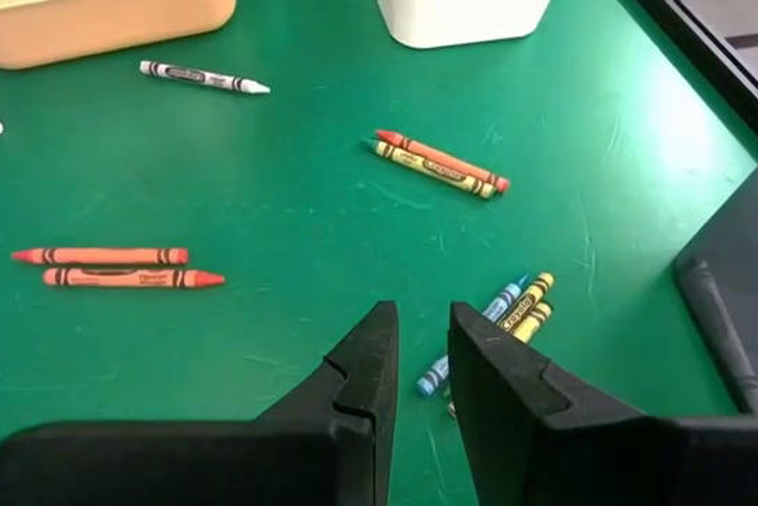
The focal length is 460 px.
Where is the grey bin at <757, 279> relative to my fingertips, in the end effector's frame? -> 161 mm right / 31 mm down / 95 mm forward
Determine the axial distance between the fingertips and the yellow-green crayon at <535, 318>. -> 116 mm
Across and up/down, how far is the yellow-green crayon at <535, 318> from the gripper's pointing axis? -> 67 mm right / 63 mm down
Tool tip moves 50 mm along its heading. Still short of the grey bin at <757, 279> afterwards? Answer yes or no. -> yes
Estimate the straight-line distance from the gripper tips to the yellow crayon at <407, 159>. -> 194 mm
